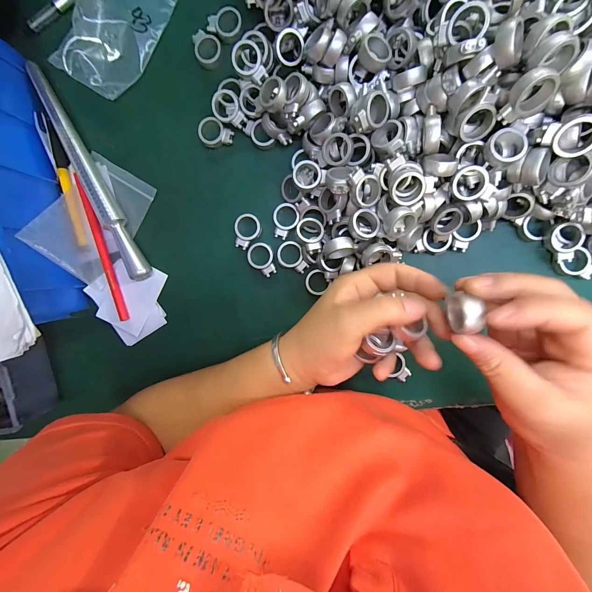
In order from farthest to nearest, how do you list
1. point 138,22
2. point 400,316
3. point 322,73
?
point 138,22 → point 322,73 → point 400,316

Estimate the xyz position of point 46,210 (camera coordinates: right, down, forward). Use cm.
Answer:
(-24.1, -8.3, 27.8)

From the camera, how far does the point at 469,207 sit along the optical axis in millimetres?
239

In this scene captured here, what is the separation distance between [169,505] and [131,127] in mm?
331

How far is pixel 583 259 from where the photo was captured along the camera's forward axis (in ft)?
0.840

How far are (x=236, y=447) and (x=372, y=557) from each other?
0.092m

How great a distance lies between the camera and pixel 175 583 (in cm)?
11.0

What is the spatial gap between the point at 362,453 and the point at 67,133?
390 millimetres

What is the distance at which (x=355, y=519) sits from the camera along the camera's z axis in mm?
158

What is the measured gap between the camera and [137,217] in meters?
0.310

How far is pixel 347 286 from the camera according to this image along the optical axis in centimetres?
21.2

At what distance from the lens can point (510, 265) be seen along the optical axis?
0.272 metres

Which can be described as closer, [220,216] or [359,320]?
[359,320]

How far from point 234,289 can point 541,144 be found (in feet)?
0.909

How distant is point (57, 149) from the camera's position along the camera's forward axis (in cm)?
28.7

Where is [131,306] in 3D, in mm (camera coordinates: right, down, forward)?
(-176, 11, 308)

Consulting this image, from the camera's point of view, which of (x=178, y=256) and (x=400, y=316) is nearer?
(x=400, y=316)

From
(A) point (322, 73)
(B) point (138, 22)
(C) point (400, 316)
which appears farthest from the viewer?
(B) point (138, 22)

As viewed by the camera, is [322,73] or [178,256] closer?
[322,73]

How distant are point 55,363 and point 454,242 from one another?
1.462ft

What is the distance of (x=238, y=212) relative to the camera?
0.289 meters

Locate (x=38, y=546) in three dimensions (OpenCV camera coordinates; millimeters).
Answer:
(-102, 99, 114)

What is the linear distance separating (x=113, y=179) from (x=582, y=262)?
46.1cm
